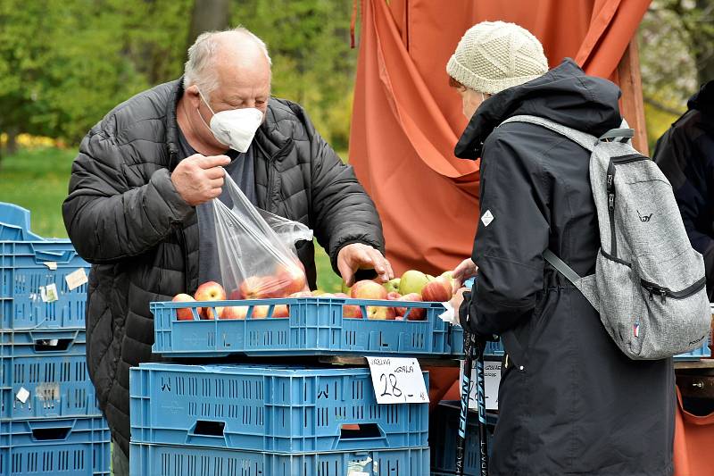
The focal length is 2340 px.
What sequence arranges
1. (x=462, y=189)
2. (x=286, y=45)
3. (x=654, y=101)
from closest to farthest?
(x=462, y=189), (x=654, y=101), (x=286, y=45)

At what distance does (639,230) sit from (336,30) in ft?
176

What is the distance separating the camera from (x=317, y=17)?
160ft

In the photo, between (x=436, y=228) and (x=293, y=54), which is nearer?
(x=436, y=228)

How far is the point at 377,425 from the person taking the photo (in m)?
7.00

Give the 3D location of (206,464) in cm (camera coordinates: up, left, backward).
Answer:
(-68, 45, -705)

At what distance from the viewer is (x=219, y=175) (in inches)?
301

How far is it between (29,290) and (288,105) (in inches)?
101

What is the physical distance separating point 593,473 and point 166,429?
152 cm

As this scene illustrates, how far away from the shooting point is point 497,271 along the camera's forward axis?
20.4 ft

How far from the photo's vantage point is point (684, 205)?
34.4ft

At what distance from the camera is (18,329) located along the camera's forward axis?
11234 mm

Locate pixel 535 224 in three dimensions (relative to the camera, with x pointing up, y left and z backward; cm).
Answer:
(4, -48, -624)

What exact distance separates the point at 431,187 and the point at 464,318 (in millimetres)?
4548

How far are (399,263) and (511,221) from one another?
513cm

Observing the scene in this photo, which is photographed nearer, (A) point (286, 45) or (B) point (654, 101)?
(B) point (654, 101)

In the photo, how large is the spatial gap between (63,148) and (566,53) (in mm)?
59091

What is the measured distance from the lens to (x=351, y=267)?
28.1 ft

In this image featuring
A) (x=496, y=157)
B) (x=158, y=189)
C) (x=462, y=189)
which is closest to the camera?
(x=496, y=157)

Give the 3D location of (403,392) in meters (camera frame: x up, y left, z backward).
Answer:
(-0.46, -0.14, -7.01)

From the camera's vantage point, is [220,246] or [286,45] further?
[286,45]

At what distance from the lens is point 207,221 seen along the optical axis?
8344 millimetres

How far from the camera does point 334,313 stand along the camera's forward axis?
697cm
